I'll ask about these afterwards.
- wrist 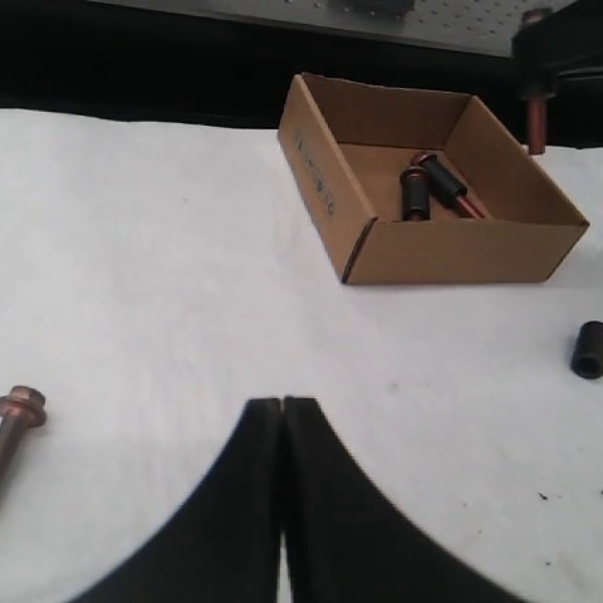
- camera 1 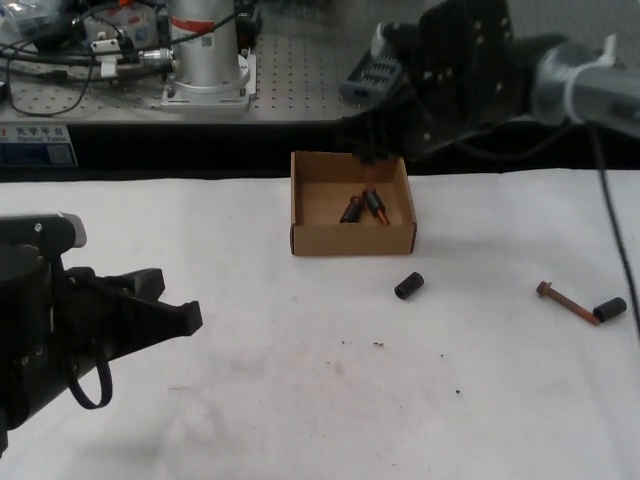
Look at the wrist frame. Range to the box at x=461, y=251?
The depth is 36.9 cm.

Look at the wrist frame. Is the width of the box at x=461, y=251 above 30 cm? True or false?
False.

